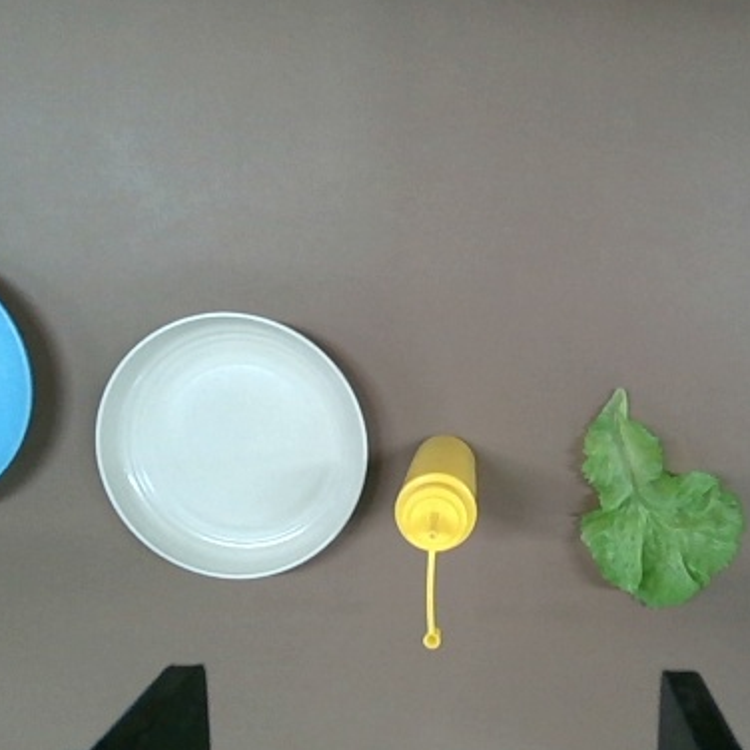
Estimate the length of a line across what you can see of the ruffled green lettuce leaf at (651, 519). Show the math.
Real span ~ 14.0 cm
Edges: (583, 456), (713, 576)
Span in the image = sqrt((713 - 583)**2 + (576 - 456)**2) = 177 px
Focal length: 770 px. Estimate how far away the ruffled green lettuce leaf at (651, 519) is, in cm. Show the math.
Depth = focal length * real span / span in the image = 770 * 14.0 / 177 = 60.9 cm
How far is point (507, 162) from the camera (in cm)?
55.7
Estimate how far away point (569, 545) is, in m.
0.603
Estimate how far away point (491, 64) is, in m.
0.546
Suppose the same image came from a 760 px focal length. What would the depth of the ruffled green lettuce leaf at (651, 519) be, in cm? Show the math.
Depth = focal length * real span / span in the image = 760 * 14.0 / 177 = 60.1 cm
